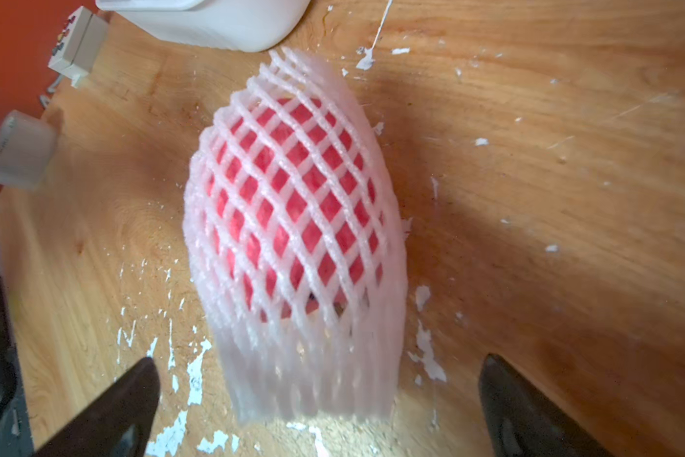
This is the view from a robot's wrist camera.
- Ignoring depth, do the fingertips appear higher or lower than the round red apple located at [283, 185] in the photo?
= lower
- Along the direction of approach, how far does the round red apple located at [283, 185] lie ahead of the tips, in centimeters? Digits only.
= 2.9
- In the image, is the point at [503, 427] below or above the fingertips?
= below
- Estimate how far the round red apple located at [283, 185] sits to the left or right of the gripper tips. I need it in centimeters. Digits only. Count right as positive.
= -1.2
